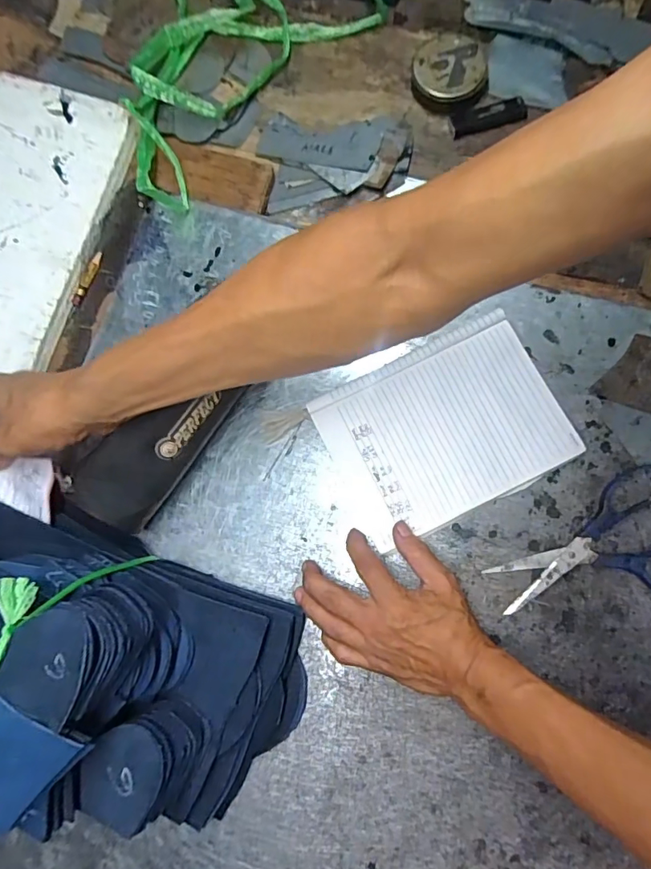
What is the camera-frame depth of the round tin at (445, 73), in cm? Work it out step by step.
Edges: (445, 32), (445, 114)
Actual size parallel to the image plane ≈ 8.5 cm
Apparent size = 114 - 32 = 82 px
Focal length ≈ 490 px
Depth = focal length × actual size / apparent size = 490 × 8.5 / 82 = 50.8 cm
